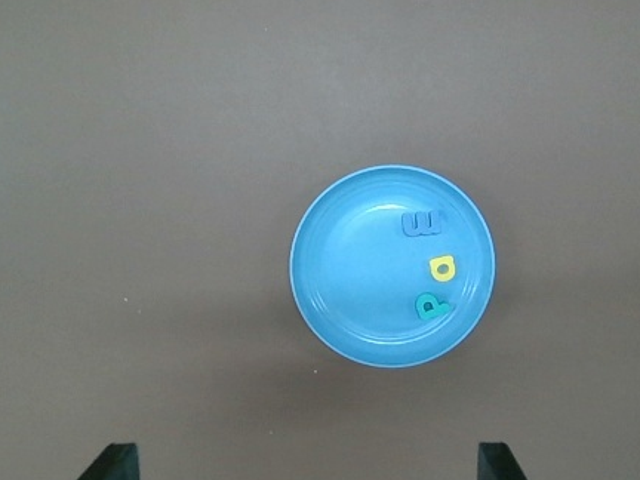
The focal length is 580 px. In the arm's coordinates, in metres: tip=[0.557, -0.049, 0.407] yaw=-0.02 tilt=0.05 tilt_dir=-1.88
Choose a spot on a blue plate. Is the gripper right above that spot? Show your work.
Blue plate: at (351, 270)
Going straight down, the gripper lands at: (342, 245)
Gap right in the picture: about 0.008 m
Gap up in the picture: about -0.025 m
Picture right, in the arm's axes = (cos(yaw), sin(yaw)) = (cos(-0.02), sin(-0.02)) = (1.000, -0.020)
Picture up, in the arm's axes = (-sin(yaw), cos(yaw)) = (0.020, 1.000)
Move = gap right * picture right + gap up * picture up = 0.008 * (1.000, -0.020) + (-0.025) * (0.020, 1.000) = (0.007, -0.025) m
Target = tip + move = (0.557, -0.049) + (0.007, -0.025) = (0.564, -0.074) m
Length of the move = sqrt(0.007^2 + (-0.025)^2) = 0.026 m
Lined up (within 0.02 m)? 0.026 >= 0.02, so no
